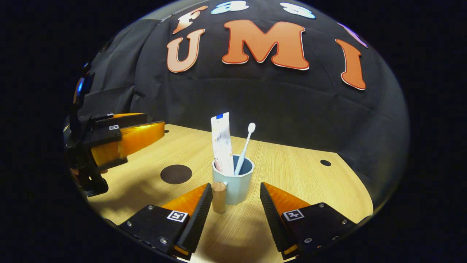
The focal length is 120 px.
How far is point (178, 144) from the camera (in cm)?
47.1
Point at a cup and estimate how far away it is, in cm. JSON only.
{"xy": [235, 182], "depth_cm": 17.5}
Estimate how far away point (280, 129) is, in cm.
48.3
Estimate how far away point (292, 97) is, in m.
0.39
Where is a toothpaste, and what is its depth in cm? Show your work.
Pixel: (219, 162)
Endpoints: (212, 145), (231, 143)
Size in the image = sqrt((231 - 212)^2 + (145 - 143)^2) = 19 px
True size ≈ 3.3 cm
Distance = focal length * true size / size in the image = 120 * 3.3 / 19 = 20.8 cm
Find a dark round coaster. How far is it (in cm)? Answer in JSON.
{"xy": [176, 174], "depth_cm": 28.3}
